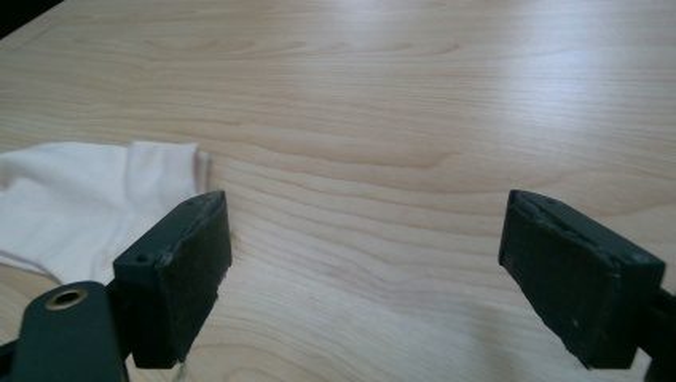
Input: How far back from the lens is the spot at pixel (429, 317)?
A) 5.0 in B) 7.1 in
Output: A)
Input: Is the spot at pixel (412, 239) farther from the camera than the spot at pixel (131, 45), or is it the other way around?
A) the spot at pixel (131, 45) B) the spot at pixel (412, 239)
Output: A)
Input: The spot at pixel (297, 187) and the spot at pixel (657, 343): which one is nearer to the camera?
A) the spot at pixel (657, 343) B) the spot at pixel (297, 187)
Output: A)
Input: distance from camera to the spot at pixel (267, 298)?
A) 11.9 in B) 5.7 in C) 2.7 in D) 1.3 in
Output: B)
